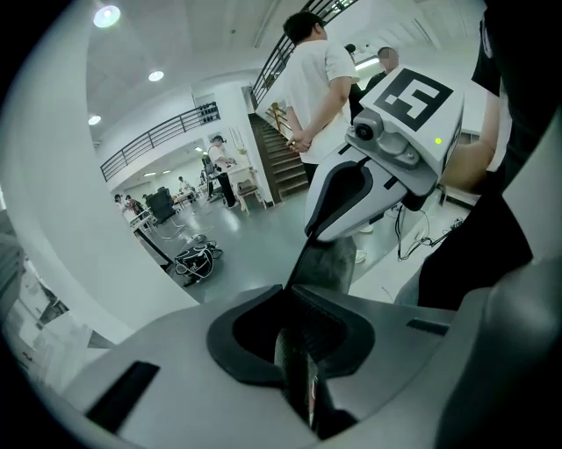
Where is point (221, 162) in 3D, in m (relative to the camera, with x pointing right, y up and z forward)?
(-1.223, 1.210, 2.396)

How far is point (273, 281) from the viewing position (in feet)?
3.415

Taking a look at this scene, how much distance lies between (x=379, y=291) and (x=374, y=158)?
1349 mm

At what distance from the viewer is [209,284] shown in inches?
45.11

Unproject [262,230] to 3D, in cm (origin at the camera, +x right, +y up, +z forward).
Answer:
(-27.6, -9.7, 175.2)

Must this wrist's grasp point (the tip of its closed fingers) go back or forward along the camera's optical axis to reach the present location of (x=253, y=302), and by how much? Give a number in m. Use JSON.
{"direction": "back", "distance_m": 0.037}

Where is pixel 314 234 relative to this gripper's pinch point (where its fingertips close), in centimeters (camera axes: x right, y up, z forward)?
(2.5, 4.1, 2.4)

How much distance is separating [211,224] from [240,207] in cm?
67.6

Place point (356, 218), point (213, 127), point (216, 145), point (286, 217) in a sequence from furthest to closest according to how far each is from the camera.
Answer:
point (213, 127), point (216, 145), point (286, 217), point (356, 218)

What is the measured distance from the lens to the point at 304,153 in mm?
760

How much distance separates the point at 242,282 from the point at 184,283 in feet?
2.410

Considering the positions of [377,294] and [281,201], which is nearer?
[377,294]

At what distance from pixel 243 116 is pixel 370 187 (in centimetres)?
245.5

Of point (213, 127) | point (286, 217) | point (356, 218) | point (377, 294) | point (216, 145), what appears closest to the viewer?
point (356, 218)

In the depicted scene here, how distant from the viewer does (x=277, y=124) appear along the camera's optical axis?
358.3cm

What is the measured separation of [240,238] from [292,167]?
2033mm

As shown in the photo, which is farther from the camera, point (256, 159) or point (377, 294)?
point (256, 159)

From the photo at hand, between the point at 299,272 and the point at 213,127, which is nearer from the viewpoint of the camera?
the point at 299,272

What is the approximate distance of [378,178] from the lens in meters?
0.101

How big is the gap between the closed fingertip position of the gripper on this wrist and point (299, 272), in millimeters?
17

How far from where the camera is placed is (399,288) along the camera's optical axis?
926mm

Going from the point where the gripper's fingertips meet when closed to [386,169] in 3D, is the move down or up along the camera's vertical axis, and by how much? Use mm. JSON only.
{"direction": "up", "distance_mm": 101}

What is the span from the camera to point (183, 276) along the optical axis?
1.277 m

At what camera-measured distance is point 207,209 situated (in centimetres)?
319.9

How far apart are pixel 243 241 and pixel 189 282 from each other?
31.04 inches

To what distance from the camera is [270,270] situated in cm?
114.3

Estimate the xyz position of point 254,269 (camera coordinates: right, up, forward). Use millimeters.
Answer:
(-269, -441, 1196)
